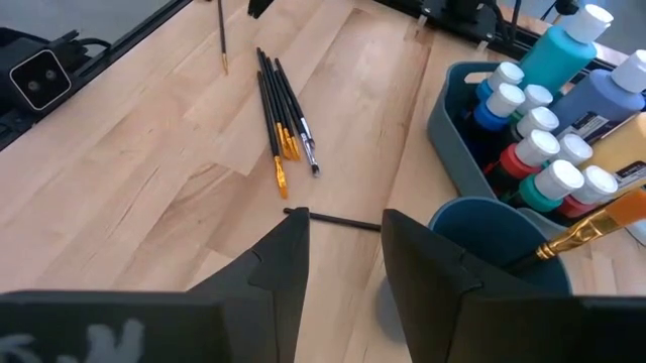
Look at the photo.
Query: Which is closest to the gripper fingers — the grey bin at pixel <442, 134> or the orange-handled brush at pixel <624, 211>?
A: the orange-handled brush
B: the grey bin
Result: A: the orange-handled brush
